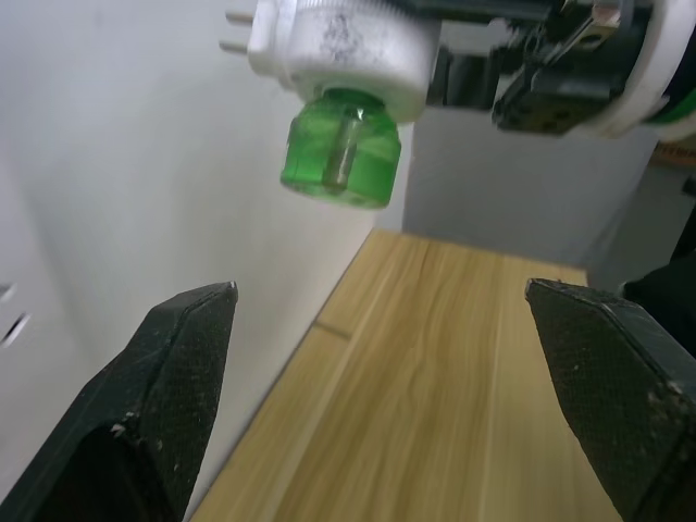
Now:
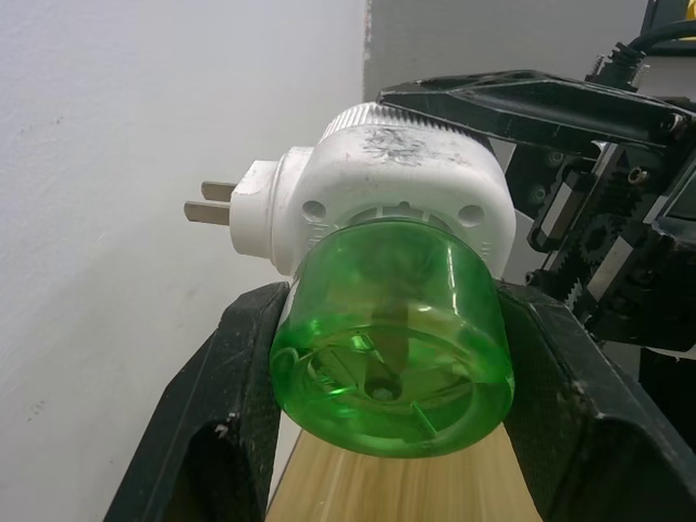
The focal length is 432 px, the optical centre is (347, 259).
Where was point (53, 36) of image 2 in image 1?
out of view
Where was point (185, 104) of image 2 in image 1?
out of view
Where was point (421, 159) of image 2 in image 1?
moved
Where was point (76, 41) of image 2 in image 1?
out of view
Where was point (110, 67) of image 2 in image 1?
out of view
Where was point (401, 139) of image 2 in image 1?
moved
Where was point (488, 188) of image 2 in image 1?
moved
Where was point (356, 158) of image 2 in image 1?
moved
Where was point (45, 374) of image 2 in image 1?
[186, 118]
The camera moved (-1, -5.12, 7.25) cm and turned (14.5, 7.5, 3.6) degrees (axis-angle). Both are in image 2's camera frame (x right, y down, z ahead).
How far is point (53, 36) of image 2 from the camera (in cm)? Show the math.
In image 1: out of view, so can't triangulate
Estimated depth ≈ 14.4 cm
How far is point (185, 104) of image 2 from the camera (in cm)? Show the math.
In image 1: out of view, so can't triangulate
Estimated depth ≈ 21.8 cm
